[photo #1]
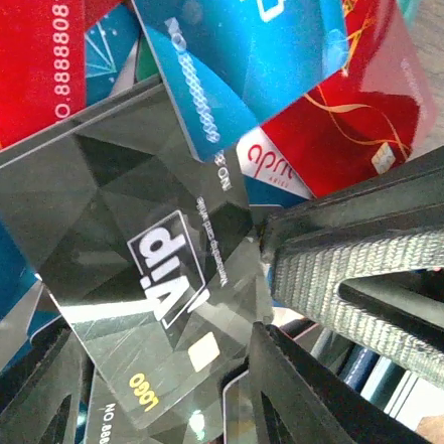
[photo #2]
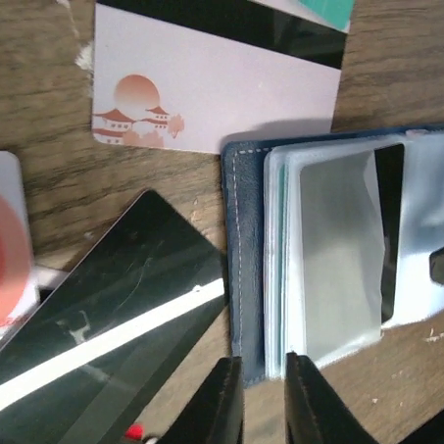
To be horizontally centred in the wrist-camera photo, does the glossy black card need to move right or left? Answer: right
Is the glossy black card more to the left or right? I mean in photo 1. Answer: left
